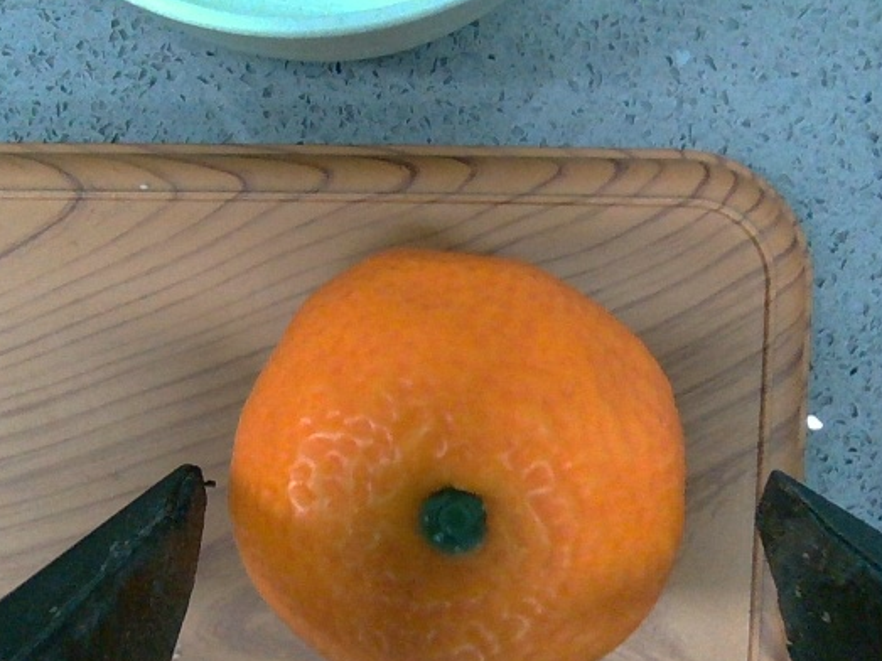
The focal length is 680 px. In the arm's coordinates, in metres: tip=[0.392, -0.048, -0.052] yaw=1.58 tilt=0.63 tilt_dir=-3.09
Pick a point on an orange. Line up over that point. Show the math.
Orange: pixel (456, 471)
Spot straight below the gripper: (480, 493)
Gap right in the image ~ -0.004 m
Gap up in the image ~ 0.004 m
Image right, in the arm's axes = (cos(yaw), sin(yaw)) = (cos(1.58), sin(1.58)) = (-0.009, 1.000)
Image up, in the arm's axes = (-sin(yaw), cos(yaw)) = (-1.000, -0.009)
Move = gap right * image right + gap up * image up = -0.004 * (-0.009, 1.000) + 0.004 * (-1.000, -0.009) = (-0.004, -0.004) m
Goal = tip + move = (0.392, -0.048) + (-0.004, -0.004) = (0.388, -0.052) m
Distance to move = sqrt((-0.004)**2 + (-0.004)**2) = 0.006 m
Lined up to begin with (within 0.02 m)? 0.006 < 0.02, so yes
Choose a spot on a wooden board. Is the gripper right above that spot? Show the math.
Wooden board: pixel (85, 302)
Spot straight below the gripper: (480, 493)
Gap right in the image ~ -0.086 m
Gap up in the image ~ 0.038 m
Image right, in the arm's axes = (cos(yaw), sin(yaw)) = (cos(1.58), sin(1.58)) = (-0.009, 1.000)
Image up, in the arm's axes = (-sin(yaw), cos(yaw)) = (-1.000, -0.009)
Move = gap right * image right + gap up * image up = -0.086 * (-0.009, 1.000) + 0.038 * (-1.000, -0.009) = (-0.037, -0.086) m
Goal = tip + move = (0.392, -0.048) + (-0.037, -0.086) = (0.355, -0.134) m
Distance to move = sqrt((-0.037)**2 + (-0.086)**2) = 0.094 m
Lined up (within 0.02 m)? 0.094 >= 0.02, so no
